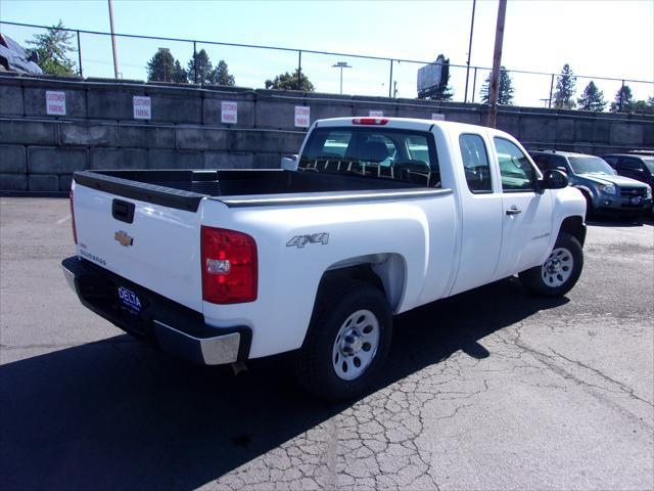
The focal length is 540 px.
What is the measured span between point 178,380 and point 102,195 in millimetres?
1476

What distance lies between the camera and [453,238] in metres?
4.39

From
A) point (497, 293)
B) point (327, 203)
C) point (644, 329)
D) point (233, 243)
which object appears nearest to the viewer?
point (233, 243)

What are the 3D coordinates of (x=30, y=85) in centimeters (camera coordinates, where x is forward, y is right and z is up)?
(1339, -739, 398)

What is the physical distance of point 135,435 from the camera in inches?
131

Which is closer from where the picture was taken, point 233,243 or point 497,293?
point 233,243

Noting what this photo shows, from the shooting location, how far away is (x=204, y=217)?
2883 millimetres

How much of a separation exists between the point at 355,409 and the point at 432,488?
0.94 metres

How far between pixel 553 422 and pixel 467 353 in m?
1.21

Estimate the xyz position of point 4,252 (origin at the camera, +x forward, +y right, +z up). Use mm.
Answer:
(7785, -4667, -96)

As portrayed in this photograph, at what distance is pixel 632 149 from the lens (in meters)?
20.5

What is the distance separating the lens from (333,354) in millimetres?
3654

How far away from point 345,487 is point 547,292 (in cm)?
448

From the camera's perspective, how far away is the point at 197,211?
2.92 metres

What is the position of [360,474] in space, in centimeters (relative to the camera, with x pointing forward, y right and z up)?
(308, 19, -131)

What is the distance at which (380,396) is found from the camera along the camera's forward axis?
4.02 meters

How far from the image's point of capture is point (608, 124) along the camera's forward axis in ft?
66.4

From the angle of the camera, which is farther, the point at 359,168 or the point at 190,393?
the point at 359,168

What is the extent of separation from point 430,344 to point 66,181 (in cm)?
1206

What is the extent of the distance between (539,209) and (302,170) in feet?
8.23

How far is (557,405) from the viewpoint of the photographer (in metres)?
3.97

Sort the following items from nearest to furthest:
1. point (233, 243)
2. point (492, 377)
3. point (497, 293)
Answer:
1. point (233, 243)
2. point (492, 377)
3. point (497, 293)

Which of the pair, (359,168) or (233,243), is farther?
(359,168)
